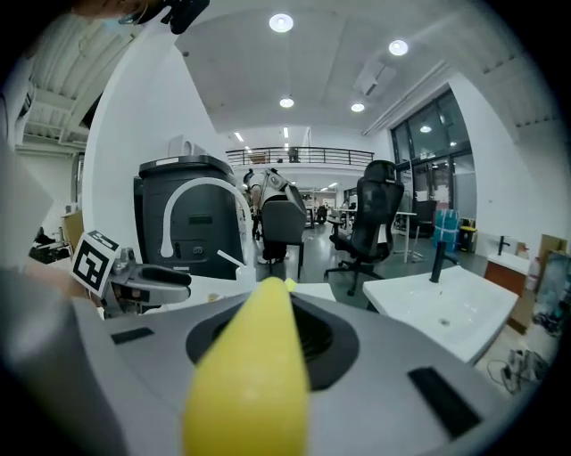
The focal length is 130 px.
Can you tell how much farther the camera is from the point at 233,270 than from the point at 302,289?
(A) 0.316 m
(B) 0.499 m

(A)

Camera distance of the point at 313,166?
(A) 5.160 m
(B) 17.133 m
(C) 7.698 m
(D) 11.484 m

(A)

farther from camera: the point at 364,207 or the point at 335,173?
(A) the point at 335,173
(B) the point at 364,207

(A)

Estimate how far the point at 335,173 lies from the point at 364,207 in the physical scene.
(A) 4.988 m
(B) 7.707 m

(A)

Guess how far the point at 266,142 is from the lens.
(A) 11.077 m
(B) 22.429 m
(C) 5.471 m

(C)

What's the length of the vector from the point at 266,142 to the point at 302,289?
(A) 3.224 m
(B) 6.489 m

(B)

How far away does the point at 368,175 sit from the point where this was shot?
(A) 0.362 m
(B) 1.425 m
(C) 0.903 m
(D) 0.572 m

(C)

